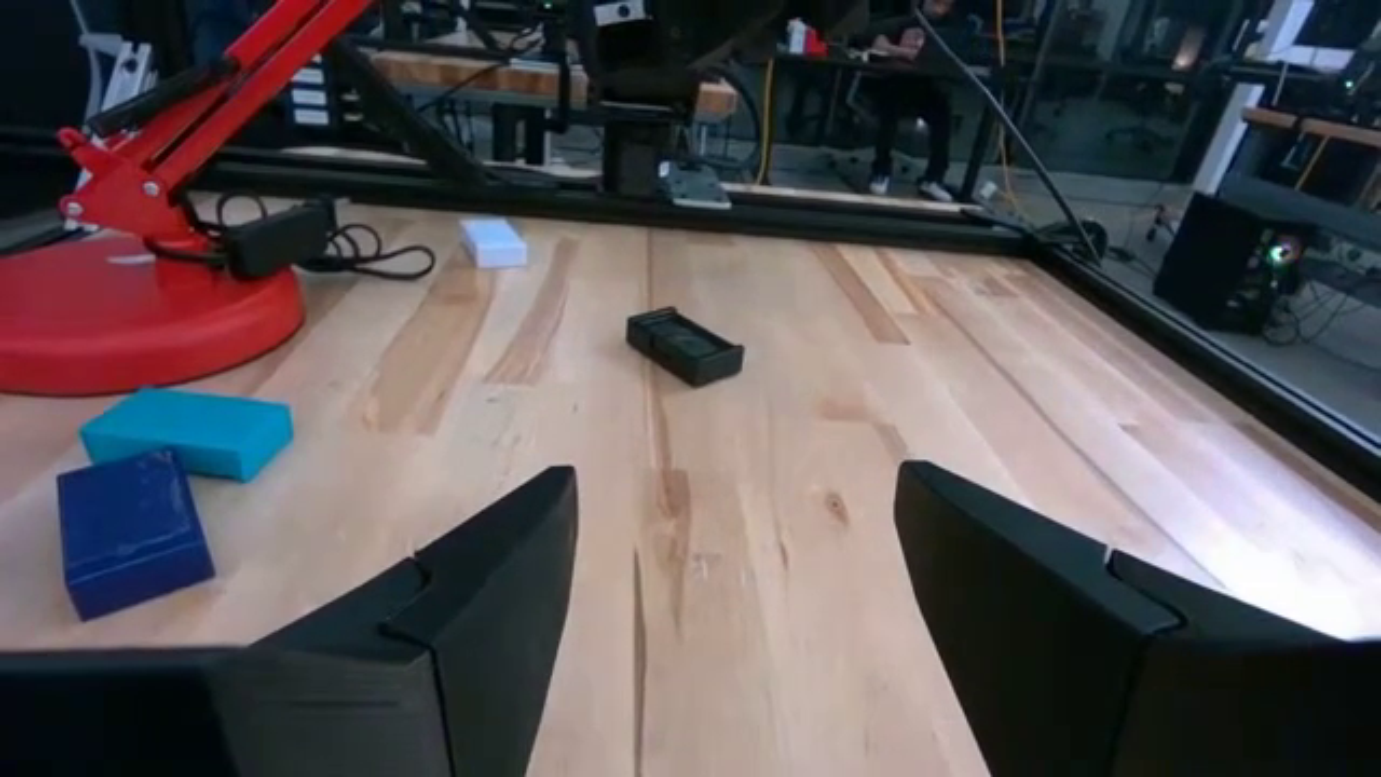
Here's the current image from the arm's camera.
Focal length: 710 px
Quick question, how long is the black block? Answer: 2.6 inches
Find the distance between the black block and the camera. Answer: 15.1 inches
